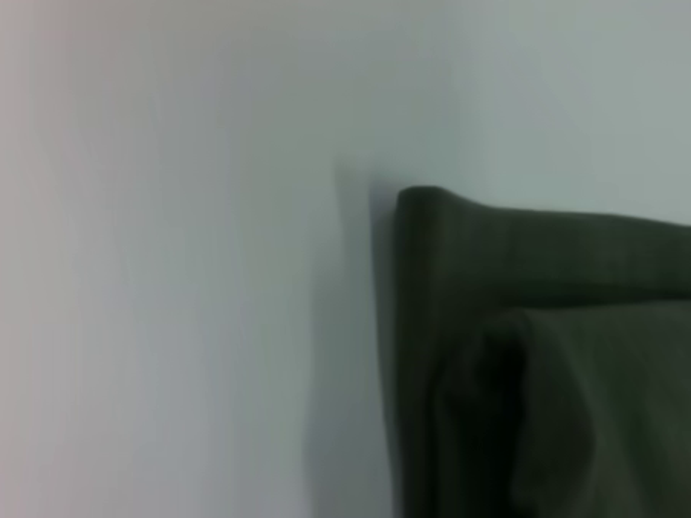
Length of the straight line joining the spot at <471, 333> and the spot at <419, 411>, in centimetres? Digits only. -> 2.2
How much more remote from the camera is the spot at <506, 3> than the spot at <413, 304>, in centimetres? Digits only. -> 4.8
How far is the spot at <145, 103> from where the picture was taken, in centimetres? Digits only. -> 18.7
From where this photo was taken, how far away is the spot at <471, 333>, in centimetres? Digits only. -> 21.2
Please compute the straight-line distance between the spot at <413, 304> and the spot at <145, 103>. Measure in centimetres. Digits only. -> 7.3
